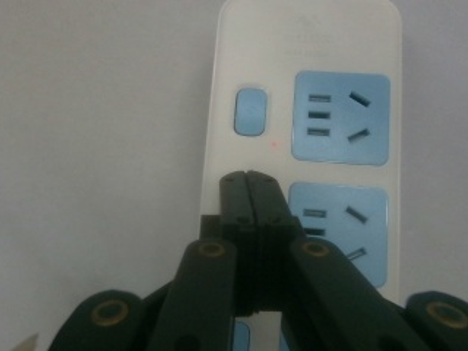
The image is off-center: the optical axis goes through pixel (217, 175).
Prompt: What translation vector, in inches, points from the camera to the power strip? Axes: x right, y down, z forward.
Response: (1.2, -0.7, 4.5)

Prompt: Along the camera axes (x right, y down, z forward), how far is the blue switch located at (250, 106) from the camera in each direction? Give signed values in inches.
Response: (0.5, -1.0, 4.6)

